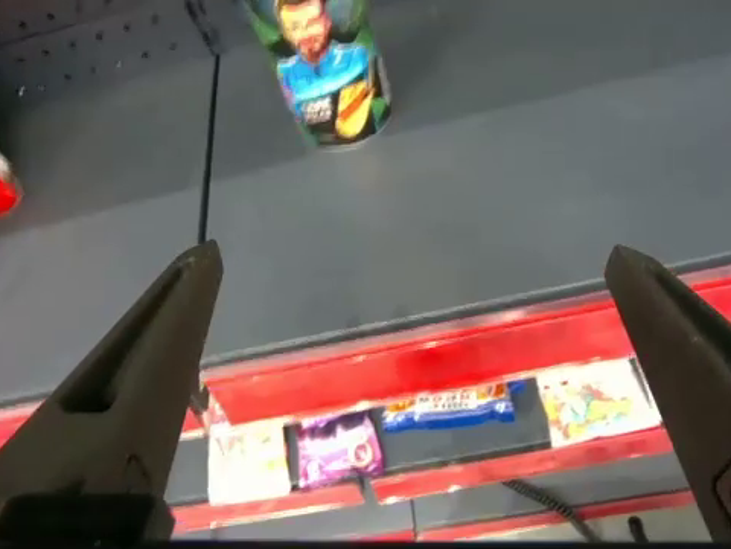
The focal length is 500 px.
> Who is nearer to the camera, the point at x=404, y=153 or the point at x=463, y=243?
Comparing the point at x=404, y=153 and the point at x=463, y=243, the smaller distance from the camera belongs to the point at x=463, y=243.
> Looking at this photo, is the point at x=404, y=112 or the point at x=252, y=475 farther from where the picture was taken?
Between the point at x=404, y=112 and the point at x=252, y=475, the greater distance from the camera belongs to the point at x=252, y=475.
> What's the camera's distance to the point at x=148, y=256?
The range from the camera to the point at x=148, y=256 is 33.2 centimeters.
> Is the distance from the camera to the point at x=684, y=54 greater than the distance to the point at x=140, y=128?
no
